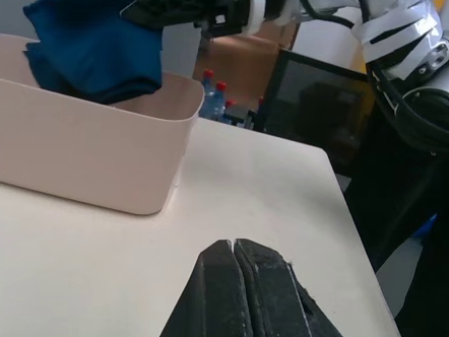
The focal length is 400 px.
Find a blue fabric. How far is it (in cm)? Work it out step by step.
Location: (92, 56)
Opposite edges: (38, 38), (160, 35)
Span in the image = √((160 − 38)² + (38 − 35)²) = 122 px
True span ≈ 11.5 cm
Distance = focal length × true span / span in the image = 400 × 11.5 / 122 = 37.7 cm
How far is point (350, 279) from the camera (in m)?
0.376
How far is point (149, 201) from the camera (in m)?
0.370
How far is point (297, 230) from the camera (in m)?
0.429
